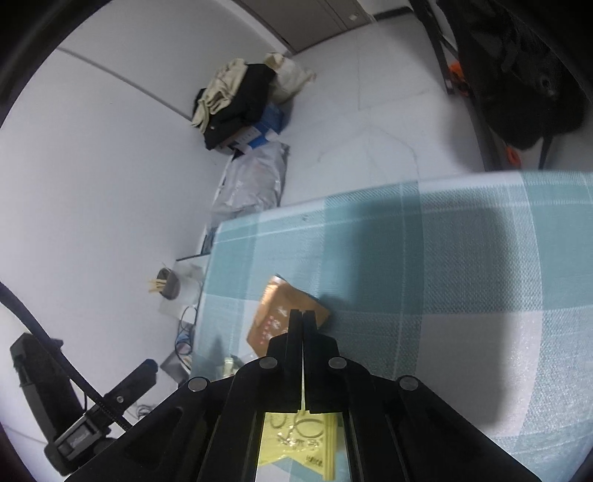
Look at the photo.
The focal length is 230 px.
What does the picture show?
A tilted view from a gripper over a table with a checked cloth and small packets, with a pale floor and some bags beyond it.

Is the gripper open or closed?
The gripper looks closed.

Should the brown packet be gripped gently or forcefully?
Gently

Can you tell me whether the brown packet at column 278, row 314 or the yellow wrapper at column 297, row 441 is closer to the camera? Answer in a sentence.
Of the brown packet at column 278, row 314 and the yellow wrapper at column 297, row 441, the one in front from the camera's view is the yellow wrapper.

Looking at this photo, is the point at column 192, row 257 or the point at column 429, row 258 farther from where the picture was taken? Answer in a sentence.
Comparing how far the point at column 192, row 257 and the point at column 429, row 258 are from the camera, the farther is the point at column 192, row 257.

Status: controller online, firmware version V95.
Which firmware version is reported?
Version V95

